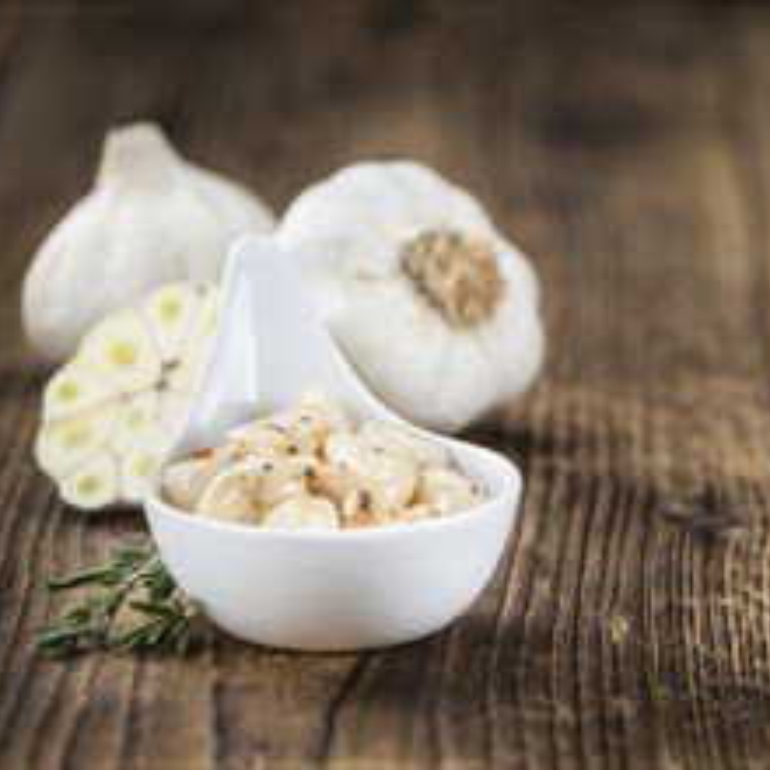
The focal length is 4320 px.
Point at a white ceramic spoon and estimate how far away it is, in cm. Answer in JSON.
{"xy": [316, 561], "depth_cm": 79.8}
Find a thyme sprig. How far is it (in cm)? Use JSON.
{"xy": [117, 596], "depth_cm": 83.7}
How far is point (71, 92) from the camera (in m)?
1.242
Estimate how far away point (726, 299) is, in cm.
108.8
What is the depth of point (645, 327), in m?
1.064
